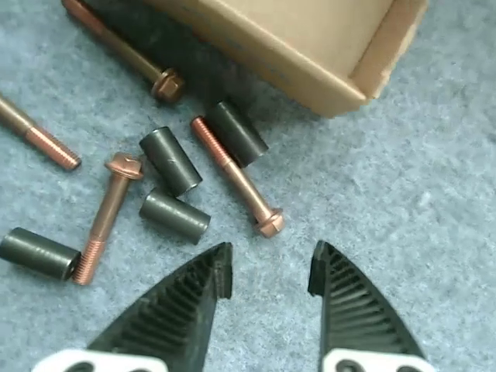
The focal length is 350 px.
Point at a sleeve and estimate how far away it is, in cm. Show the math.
Position in the image: (236, 132)
Edge pixels: (216, 105), (256, 158)
Size in the image = √((256 - 216)² + (158 - 105)²) = 66 px
Real size ≈ 3.4 cm
Distance = focal length × real size / size in the image = 350 × 3.4 / 66 = 18.0 cm
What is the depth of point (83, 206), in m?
0.190
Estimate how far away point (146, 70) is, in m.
0.177
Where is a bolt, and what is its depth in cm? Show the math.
Position in the image: (236, 177)
Edge pixels: (190, 126), (278, 231)
Size in the image = √((278 - 190)² + (231 - 126)²) = 137 px
Real size ≈ 7.4 cm
Distance = focal length × real size / size in the image = 350 × 7.4 / 137 = 18.9 cm
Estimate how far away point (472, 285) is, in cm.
21.5
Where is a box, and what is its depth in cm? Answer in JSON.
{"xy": [311, 39], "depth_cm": 19.4}
